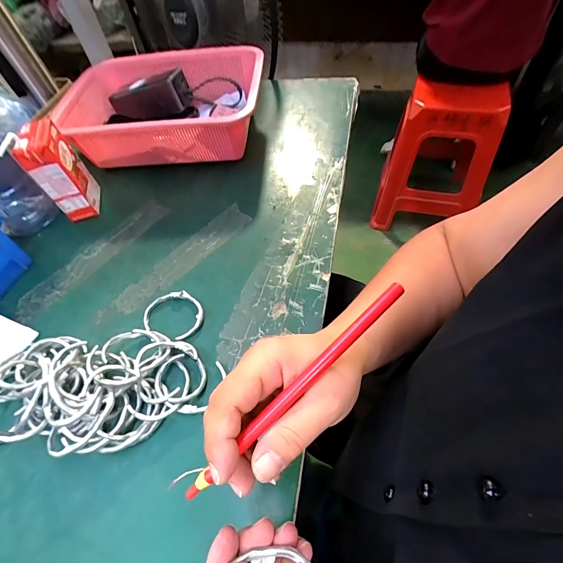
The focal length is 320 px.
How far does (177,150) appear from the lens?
486 millimetres

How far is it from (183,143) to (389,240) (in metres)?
1.075

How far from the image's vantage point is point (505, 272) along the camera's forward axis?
0.680 ft

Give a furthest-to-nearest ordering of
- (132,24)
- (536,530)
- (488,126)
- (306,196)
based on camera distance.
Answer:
(132,24) → (488,126) → (306,196) → (536,530)

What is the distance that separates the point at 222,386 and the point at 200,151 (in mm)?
413

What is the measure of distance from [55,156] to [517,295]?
0.487 metres

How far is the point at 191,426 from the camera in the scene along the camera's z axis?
28.7 centimetres

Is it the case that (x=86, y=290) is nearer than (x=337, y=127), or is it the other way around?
(x=86, y=290)

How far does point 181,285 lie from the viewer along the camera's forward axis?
0.383 meters

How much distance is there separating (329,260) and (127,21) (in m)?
1.535

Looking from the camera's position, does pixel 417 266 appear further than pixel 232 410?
Yes

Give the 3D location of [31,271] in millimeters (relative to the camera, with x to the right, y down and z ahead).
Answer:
(-324, -11, 418)

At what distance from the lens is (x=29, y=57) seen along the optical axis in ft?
1.765

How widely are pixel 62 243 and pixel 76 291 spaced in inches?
3.78

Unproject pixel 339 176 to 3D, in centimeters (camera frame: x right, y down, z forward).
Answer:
(8.1, -14.6, 47.1)

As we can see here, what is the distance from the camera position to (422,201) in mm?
1243

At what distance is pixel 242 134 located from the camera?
466 millimetres

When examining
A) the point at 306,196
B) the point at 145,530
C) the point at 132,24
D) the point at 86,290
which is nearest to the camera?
the point at 145,530

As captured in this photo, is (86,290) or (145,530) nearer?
(145,530)

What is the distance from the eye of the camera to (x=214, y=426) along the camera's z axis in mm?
156

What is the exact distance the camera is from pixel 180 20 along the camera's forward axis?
63.9 centimetres

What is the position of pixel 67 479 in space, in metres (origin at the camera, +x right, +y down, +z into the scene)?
(-0.189, 0.175, 0.267)

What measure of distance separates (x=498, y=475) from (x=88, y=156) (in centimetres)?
59.8
